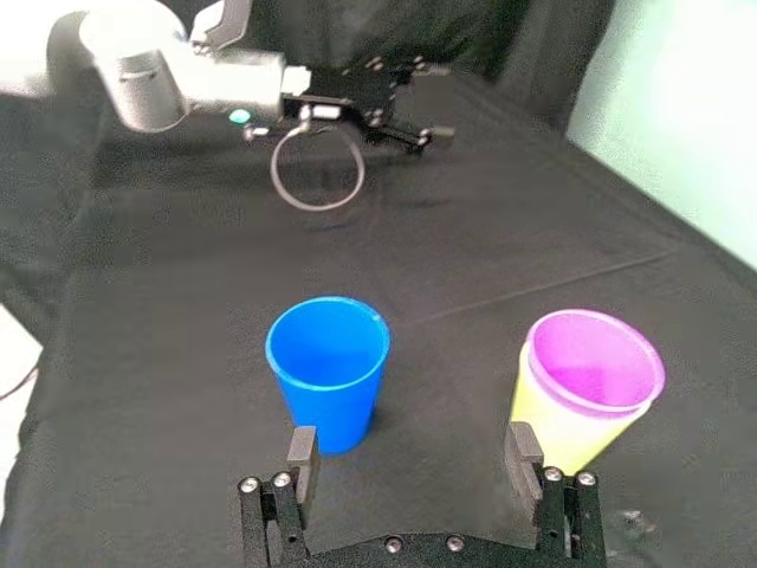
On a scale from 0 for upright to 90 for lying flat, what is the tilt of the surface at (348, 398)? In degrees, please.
8

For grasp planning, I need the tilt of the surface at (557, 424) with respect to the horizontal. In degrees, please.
84

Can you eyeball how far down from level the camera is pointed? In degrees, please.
42

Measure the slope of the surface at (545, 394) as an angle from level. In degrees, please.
89

